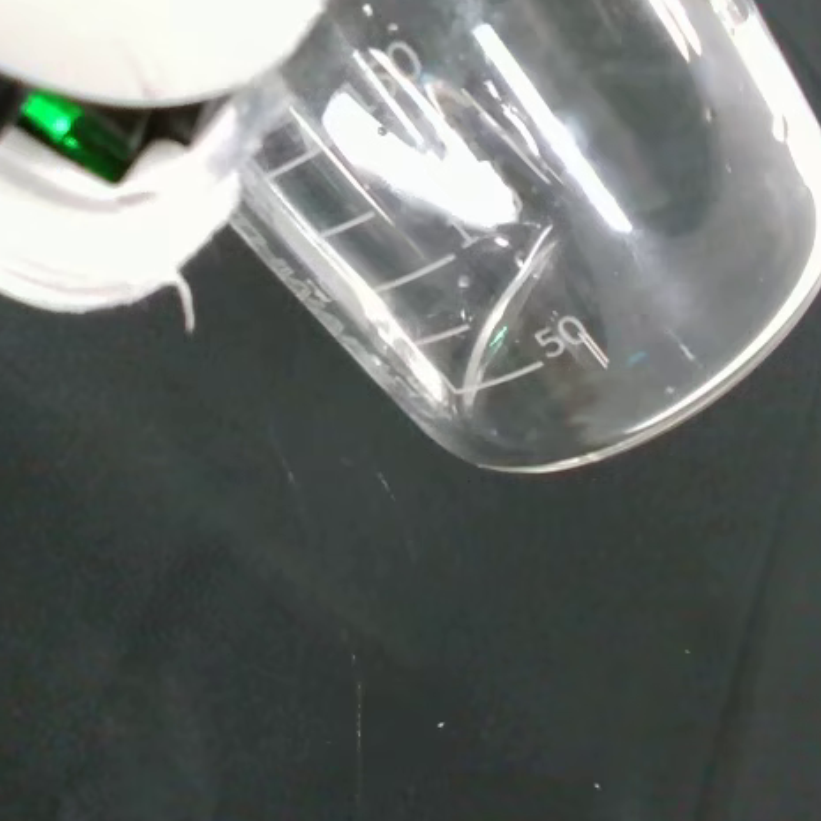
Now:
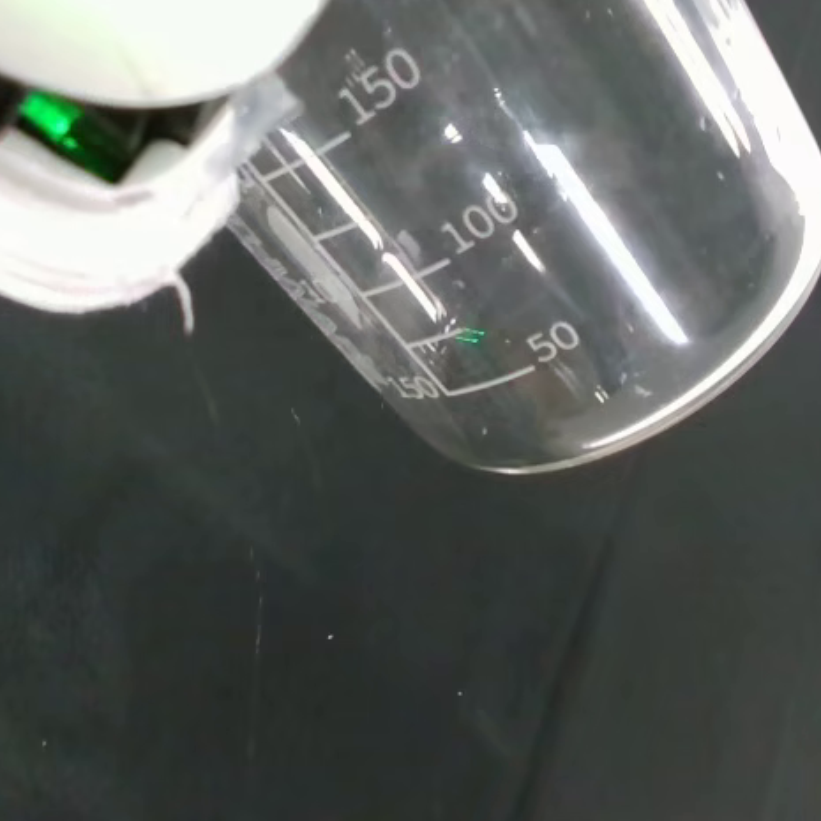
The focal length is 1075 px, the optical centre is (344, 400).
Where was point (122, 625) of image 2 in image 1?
[206, 717]
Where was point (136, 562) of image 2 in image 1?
[217, 647]
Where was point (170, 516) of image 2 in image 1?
[252, 595]
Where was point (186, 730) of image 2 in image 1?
out of view
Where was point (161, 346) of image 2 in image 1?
[231, 414]
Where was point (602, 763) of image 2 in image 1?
out of view
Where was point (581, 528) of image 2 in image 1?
[726, 596]
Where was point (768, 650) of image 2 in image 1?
out of view
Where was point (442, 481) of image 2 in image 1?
[557, 548]
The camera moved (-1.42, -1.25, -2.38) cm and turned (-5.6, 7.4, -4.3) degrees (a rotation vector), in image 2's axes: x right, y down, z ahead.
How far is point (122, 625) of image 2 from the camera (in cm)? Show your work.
Match in image 1: (206, 717)
Lens distortion: small
Without the rotation = (206, 717) rotated by (5.6, -7.4, 4.3) degrees = (47, 596)
Parallax in x = 47 - 122 = -75 px
Pixels from centre = 47 - 344 = -297 px
Depth = (focal length * move right - pixels from centre * move ahead) / parallax = (1075 * (-1.42) - (-297) * (-2.38)) / (-75) = (-1526.5 - 706.86) / (-75) = -2233.36 / (-75) = 29.8 cm
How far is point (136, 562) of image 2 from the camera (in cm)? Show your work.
Match in image 1: (217, 647)
Lens distortion: small
Without the rotation = (217, 647) rotated by (5.6, -7.4, 4.3) degrees = (62, 528)
Parallax in x = 62 - 136 = -74 px
Pixels from centre = 62 - 344 = -282 px
Depth = (focal length * move right - pixels from centre * move ahead) / parallax = (1075 * (-1.42) - (-282) * (-2.38)) / (-74) = (-1526.5 - 671.16) / (-74) = -2197.66 / (-74) = 29.7 cm
